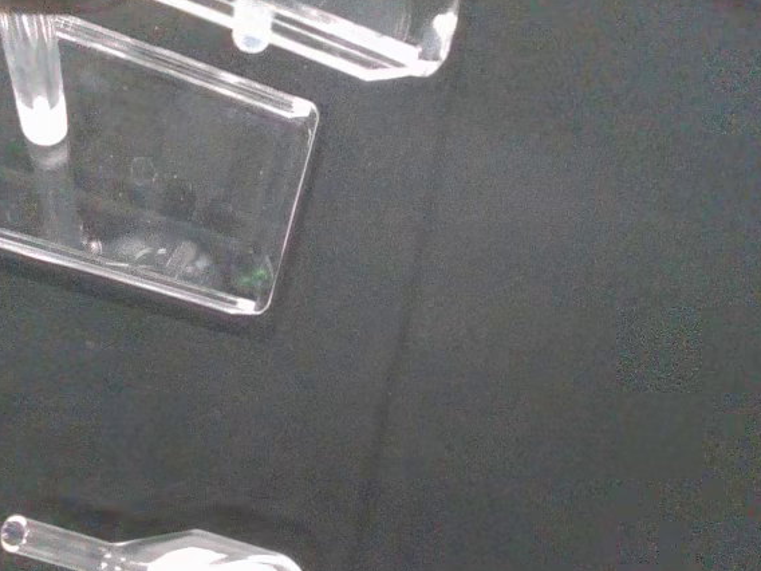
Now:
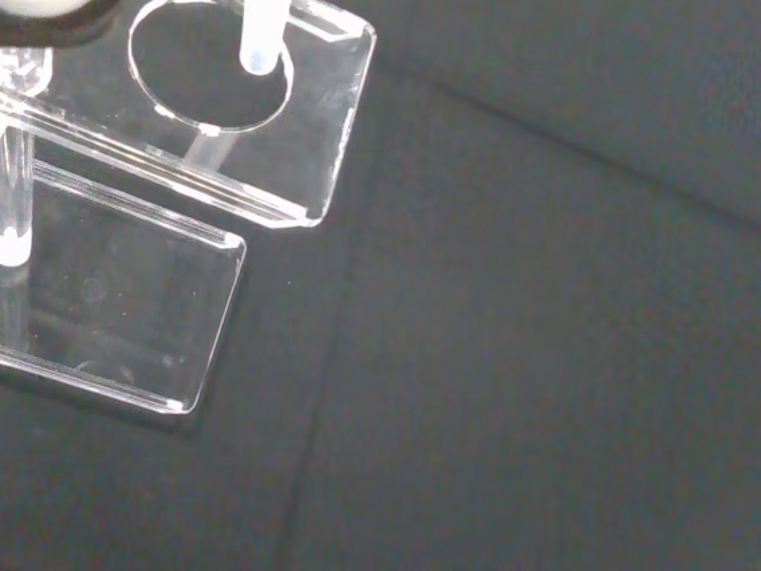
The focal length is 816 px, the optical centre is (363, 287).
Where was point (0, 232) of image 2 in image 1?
[28, 104]
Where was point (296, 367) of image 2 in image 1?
[382, 258]
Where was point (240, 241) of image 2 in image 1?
[311, 108]
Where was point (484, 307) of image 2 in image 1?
[601, 180]
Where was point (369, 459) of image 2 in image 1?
[468, 361]
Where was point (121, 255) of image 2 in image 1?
[173, 128]
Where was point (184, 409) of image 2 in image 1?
[256, 309]
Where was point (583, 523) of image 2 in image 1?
[716, 429]
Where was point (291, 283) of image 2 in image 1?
[373, 158]
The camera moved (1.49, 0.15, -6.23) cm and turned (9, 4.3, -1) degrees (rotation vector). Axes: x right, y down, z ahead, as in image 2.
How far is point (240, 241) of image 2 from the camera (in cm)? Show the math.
Match in image 1: (311, 108)
Lens distortion: small
Without the rotation = (311, 108) rotated by (-9, -4.3, 1) degrees = (253, 237)
Parallax in x = 253 - 240 = 13 px
Pixels from centre = 253 - 363 = -110 px
Depth = (focal length * move right - pixels from centre * move ahead) / parallax = (816 * 1.49 - (-110) * (-6.23)) / 13 = (1215.84 - 685.3) / 13 = 530.54 / 13 = 40.8 cm
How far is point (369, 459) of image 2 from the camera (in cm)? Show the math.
Match in image 1: (468, 361)
Lens distortion: small
Without the rotation = (468, 361) rotated by (-9, -4.3, 1) degrees = (406, 494)
Parallax in x = 406 - 369 = 37 px
Pixels from centre = 406 - 363 = 43 px
Depth = (focal length * move right - pixels from centre * move ahead) / parallax = (816 * 1.49 - 43 * (-6.23)) / 37 = (1215.84 - (-267.89)) / 37 = 1483.73 / 37 = 40.1 cm
